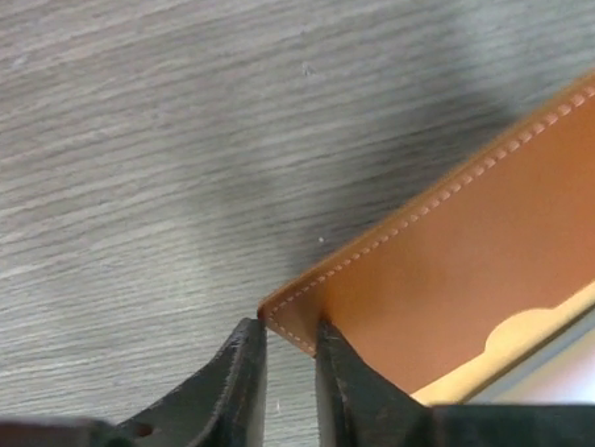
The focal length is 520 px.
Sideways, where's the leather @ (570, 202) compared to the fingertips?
In the left-right direction, the leather @ (570, 202) is displaced from the claw by 2.9 inches right.
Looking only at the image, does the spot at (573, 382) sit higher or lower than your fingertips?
The spot at (573, 382) is lower in the image.
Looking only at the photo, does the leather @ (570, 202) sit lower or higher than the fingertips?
In the photo, the leather @ (570, 202) appears higher than the fingertips.
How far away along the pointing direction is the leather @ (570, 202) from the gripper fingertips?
Counting only the direction the gripper points, the leather @ (570, 202) is ahead of the jaw tips by 0.6 inches.
